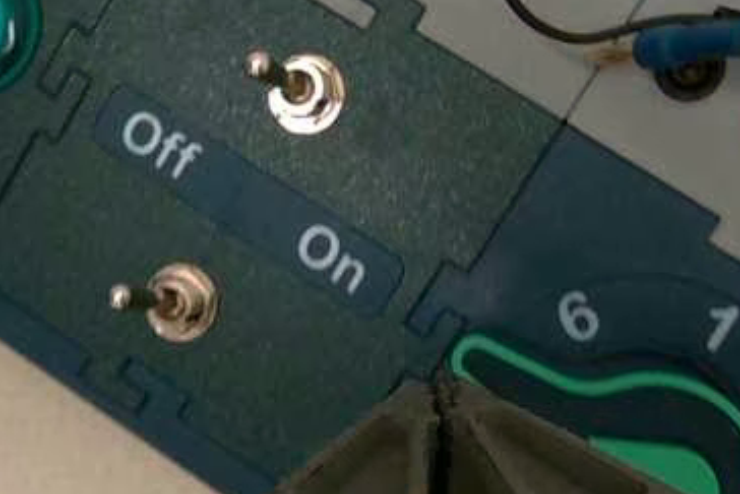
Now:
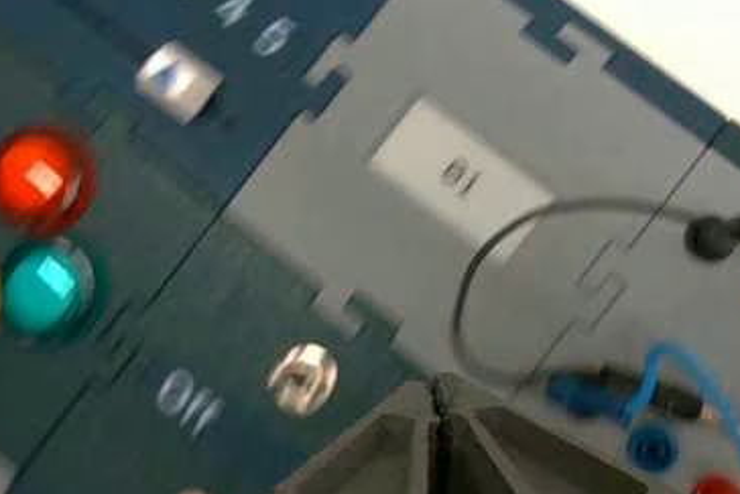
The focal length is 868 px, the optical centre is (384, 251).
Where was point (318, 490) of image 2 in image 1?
on the gripper
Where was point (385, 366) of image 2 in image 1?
[411, 63]
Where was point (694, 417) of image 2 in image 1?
out of view
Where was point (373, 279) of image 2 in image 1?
out of view
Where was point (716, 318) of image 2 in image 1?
out of view
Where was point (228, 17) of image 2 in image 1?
out of view
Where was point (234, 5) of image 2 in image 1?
out of view
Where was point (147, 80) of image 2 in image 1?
out of view
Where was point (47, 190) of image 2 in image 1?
out of view
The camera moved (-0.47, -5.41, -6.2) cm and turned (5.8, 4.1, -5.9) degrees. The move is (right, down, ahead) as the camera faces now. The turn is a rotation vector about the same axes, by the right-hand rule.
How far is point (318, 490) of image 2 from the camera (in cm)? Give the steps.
Same point in image 1: it moves with the camera, so can't triangulate
Depth ≈ 9.2 cm
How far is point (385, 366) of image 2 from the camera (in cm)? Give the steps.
Same point in image 1: (411, 63)
Lens distortion: small
With the camera's turn undone = (411, 63) rotated by (-5.8, -4.1, 5.9) degrees = (363, 154)
Shift in y = 154 - 366 = -212 px
Pixels from centre = 154 - 251 = -97 px
Depth = (focal length * move down - pixels from centre * move ahead) / shift = (868 * (-5.41) - (-97) * (-6.2)) / (-212) = (-4695.88 - 601.4) / (-212) = -5297.28 / (-212) = 25.0 cm
